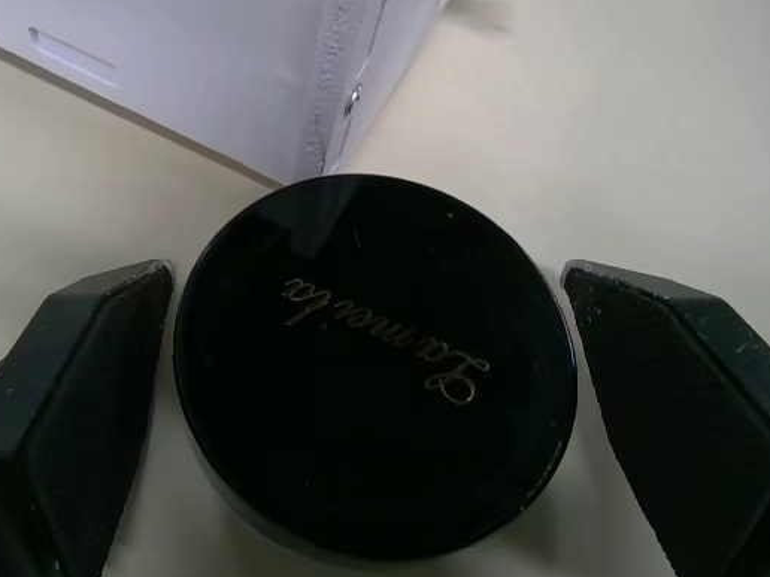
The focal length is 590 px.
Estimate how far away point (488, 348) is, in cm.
7.6
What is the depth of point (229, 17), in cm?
8.4
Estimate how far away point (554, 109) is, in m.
0.132
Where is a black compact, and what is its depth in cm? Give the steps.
Location: (376, 366)
Endpoints: (175, 368), (575, 368)
Size in pixels = 575 − 175 = 400 px
Real size ≈ 5.0 cm
Distance from the camera = focal length × real size / size in pixels = 590 × 5.0 / 400 = 7.4 cm
